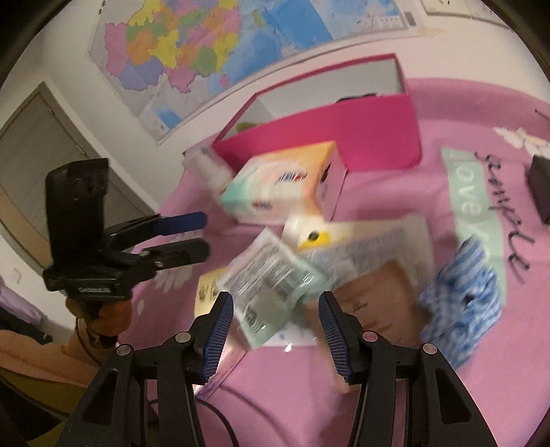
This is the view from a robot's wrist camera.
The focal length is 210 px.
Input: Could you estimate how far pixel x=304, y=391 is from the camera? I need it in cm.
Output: 12.5 cm
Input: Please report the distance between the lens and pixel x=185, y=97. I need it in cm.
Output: 45.6 cm
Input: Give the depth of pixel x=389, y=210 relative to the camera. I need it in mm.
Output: 179 mm
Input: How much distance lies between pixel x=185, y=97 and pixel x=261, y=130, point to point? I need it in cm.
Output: 42.9 cm
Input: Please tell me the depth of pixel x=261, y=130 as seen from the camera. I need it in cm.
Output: 23.0 cm
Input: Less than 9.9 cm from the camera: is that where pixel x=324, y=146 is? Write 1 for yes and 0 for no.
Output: 0
